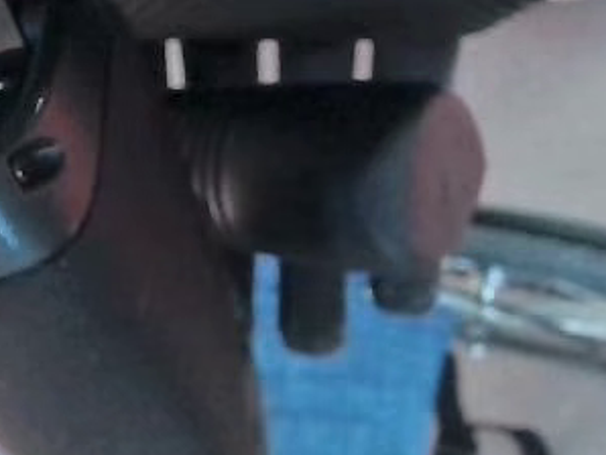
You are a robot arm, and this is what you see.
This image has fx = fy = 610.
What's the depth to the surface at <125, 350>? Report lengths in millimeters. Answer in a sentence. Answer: That's 67 mm.
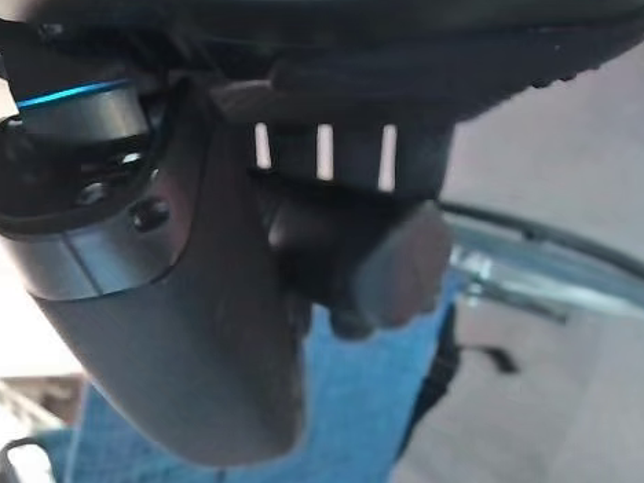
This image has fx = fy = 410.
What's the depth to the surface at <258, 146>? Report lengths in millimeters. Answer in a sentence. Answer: That's 115 mm.
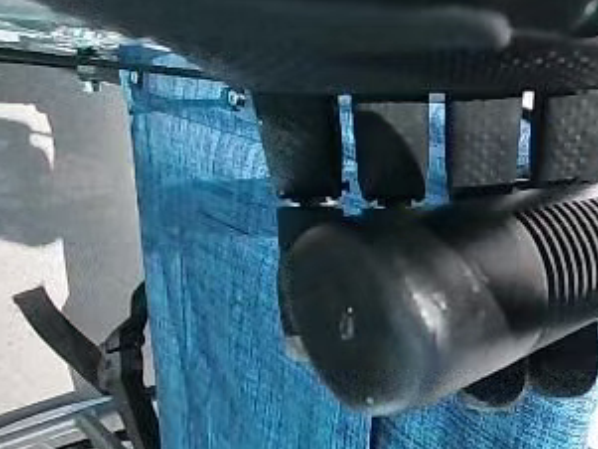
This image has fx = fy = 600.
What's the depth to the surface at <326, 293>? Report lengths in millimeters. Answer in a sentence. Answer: That's 93 mm.
